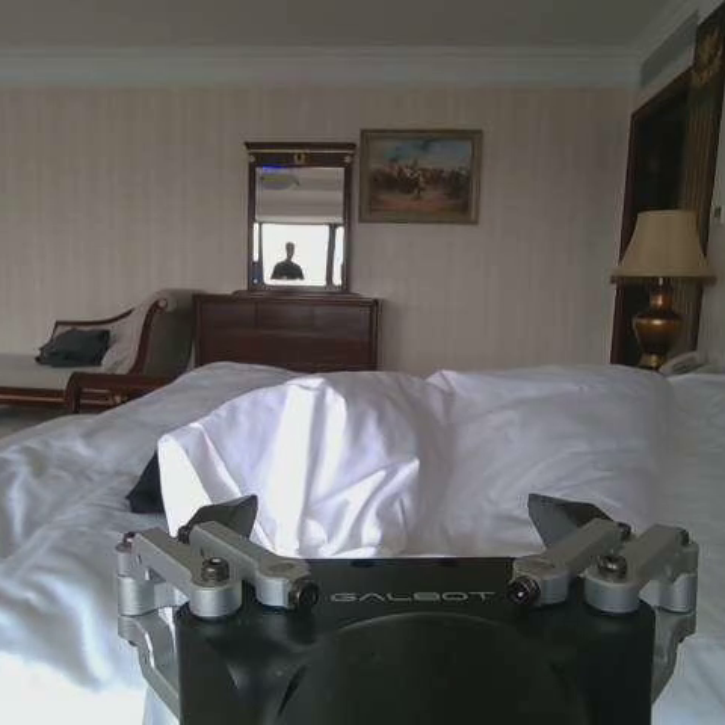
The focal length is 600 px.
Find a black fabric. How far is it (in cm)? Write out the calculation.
Location: (76, 348)
Edges: (41, 348), (106, 348)
Size in pixels = 106 - 41 = 65 px
True size ~ 41.3 cm
Distance = focal length * true size / size in pixels = 600 * 41.3 / 65 = 381.2 cm
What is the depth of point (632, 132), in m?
3.795
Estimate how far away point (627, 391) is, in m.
1.158
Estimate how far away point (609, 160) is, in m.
3.887
